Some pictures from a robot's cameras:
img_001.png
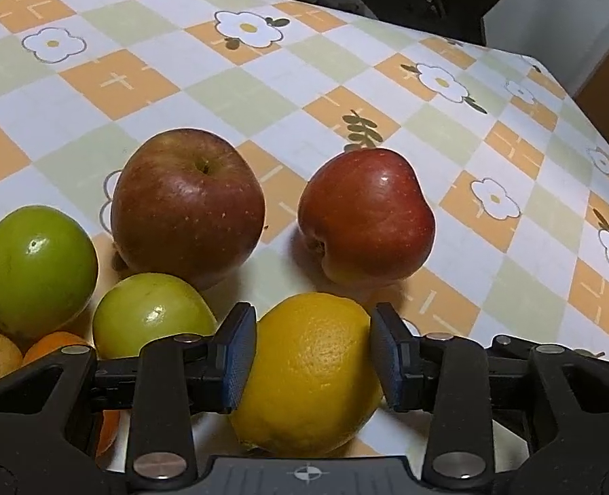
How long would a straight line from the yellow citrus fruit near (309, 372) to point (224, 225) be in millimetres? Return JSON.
{"result_mm": 69}
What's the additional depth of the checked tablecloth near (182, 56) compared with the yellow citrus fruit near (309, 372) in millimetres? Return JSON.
{"result_mm": 174}
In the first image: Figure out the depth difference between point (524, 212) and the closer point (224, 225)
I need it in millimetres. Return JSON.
{"result_mm": 163}
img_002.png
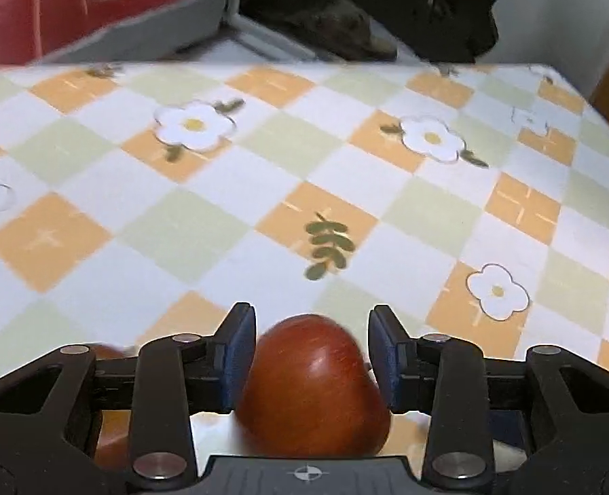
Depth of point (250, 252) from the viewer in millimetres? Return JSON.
{"result_mm": 283}
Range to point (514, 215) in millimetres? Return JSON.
{"result_mm": 342}
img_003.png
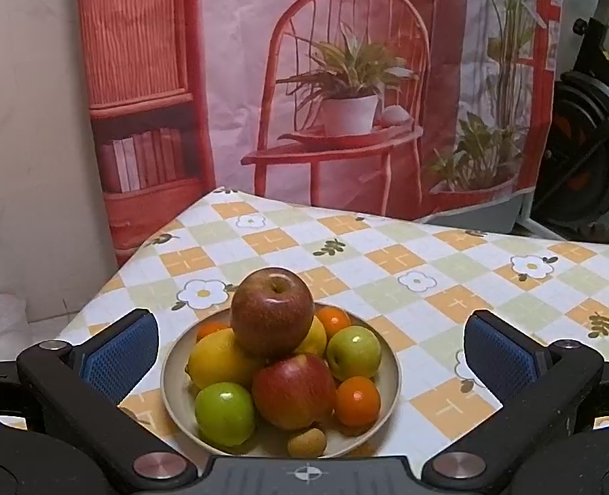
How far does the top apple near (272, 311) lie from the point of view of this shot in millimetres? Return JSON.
{"result_mm": 358}
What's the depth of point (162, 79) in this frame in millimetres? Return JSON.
{"result_mm": 840}
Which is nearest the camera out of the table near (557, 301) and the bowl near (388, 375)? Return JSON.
{"result": "bowl"}
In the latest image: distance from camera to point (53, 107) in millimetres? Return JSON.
{"result_mm": 1032}
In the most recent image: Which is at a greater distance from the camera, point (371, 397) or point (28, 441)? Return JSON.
{"result": "point (371, 397)"}
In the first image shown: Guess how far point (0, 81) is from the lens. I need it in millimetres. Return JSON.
{"result_mm": 247}
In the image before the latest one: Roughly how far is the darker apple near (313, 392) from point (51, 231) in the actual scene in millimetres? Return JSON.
{"result_mm": 180}
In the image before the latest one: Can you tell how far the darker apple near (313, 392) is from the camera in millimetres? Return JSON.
{"result_mm": 177}
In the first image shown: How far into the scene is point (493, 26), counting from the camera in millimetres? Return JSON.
{"result_mm": 1322}
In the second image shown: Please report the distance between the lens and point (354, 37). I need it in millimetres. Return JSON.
{"result_mm": 1350}
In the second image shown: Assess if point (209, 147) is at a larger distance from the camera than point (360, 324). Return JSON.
{"result": true}
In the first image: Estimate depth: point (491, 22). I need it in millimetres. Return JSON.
{"result_mm": 1319}
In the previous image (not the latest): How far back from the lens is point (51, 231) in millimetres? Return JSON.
{"result_mm": 264}
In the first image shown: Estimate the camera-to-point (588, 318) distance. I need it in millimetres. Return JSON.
{"result_mm": 304}
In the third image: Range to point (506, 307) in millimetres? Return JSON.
{"result_mm": 518}
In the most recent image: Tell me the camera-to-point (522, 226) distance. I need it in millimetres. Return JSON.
{"result_mm": 1542}
